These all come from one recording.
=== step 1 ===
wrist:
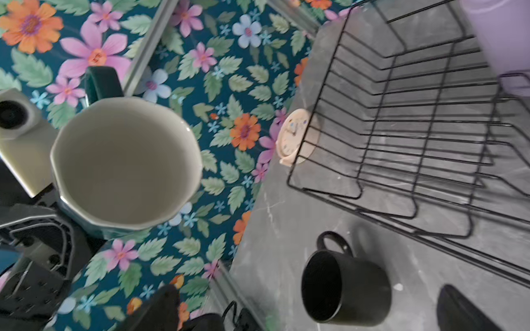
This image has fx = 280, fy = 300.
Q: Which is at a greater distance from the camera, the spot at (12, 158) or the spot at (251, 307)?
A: the spot at (251, 307)
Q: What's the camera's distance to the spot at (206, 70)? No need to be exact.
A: 772 millimeters
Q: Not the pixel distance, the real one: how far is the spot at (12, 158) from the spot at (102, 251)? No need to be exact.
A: 540 millimeters
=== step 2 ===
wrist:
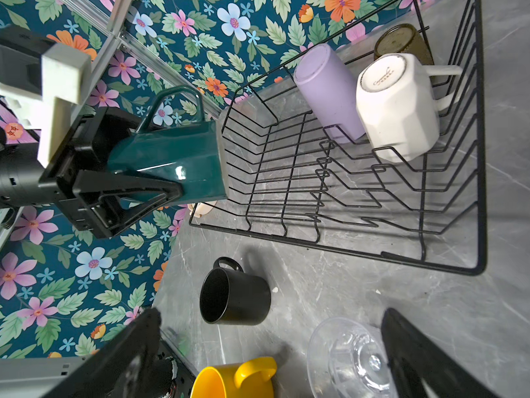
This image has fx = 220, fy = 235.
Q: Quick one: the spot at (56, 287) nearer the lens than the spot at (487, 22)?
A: no
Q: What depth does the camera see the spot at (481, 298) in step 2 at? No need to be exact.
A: 227 millimeters
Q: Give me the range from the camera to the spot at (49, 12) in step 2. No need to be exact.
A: 604 millimeters
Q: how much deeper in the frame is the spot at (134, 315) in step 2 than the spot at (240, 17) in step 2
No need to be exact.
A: 200 millimeters
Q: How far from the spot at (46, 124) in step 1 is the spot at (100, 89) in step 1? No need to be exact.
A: 109 millimeters
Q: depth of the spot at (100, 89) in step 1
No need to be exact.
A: 206 millimeters
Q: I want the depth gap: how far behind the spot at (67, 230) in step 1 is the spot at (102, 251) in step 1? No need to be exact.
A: 509 millimeters
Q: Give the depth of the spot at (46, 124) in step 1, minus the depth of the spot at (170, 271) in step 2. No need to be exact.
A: -428 millimeters
